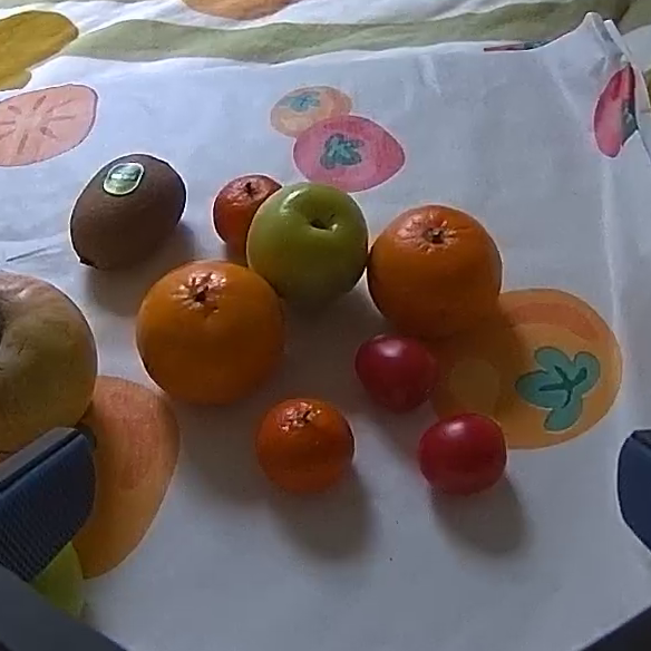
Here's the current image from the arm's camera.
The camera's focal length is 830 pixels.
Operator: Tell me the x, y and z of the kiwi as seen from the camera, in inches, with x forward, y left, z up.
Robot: [14.7, 4.1, 0.6]
